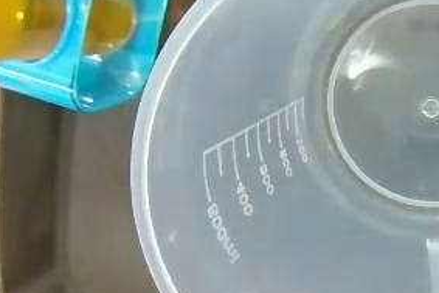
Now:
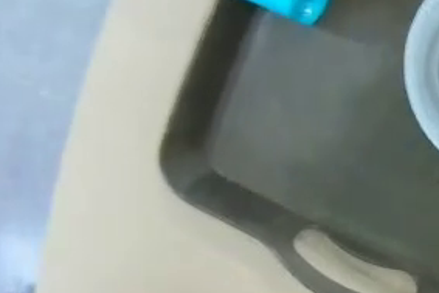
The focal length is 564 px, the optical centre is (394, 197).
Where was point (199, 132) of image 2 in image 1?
[46, 263]
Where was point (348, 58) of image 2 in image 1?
hidden
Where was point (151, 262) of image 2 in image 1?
out of view
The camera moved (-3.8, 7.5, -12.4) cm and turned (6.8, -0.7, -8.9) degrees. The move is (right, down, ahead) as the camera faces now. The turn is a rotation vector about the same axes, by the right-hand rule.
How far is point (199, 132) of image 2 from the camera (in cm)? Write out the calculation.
In image 1: (46, 263)
Lens distortion: too large to triangulate
Depth ≈ 35.1 cm
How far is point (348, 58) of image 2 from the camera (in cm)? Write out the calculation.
In image 1: hidden, so can't triangulate
Depth ≈ 33.9 cm
